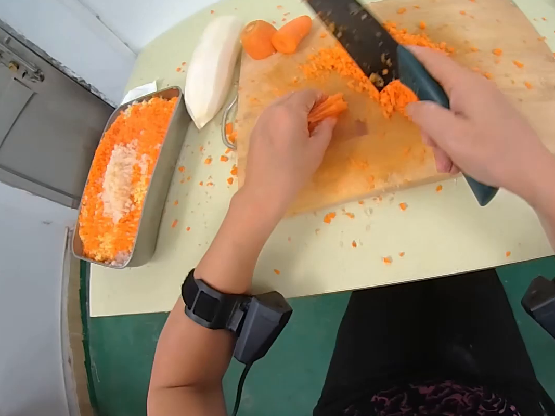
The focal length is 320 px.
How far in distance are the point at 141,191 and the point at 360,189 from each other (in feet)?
0.912

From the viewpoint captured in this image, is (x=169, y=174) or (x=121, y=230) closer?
(x=121, y=230)

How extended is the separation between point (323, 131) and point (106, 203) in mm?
321

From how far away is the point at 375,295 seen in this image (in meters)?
0.513

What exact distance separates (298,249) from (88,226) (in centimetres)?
33.6

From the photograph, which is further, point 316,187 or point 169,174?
point 169,174

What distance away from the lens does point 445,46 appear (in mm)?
286

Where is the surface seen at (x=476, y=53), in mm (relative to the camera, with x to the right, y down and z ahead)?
(199, -179, 269)

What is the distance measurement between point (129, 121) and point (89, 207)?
144mm

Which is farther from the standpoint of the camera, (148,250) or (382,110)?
(148,250)

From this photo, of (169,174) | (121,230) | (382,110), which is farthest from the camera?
(169,174)

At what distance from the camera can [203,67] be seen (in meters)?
0.391

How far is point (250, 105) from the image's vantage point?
1.231ft

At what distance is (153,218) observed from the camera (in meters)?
0.390

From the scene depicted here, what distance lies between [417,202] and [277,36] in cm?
26.8

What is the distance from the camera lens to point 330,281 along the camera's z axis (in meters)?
0.284

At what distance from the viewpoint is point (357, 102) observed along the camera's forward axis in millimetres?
308

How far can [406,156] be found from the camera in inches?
10.66

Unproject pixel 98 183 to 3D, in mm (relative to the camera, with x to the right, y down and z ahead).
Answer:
(-293, -48, 460)

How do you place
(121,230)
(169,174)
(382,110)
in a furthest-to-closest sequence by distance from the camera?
(169,174) > (121,230) > (382,110)

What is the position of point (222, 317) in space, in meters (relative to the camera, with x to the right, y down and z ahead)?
(-0.051, 0.093, 0.267)

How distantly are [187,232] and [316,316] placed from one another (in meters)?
0.728

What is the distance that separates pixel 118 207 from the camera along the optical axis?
0.388 m
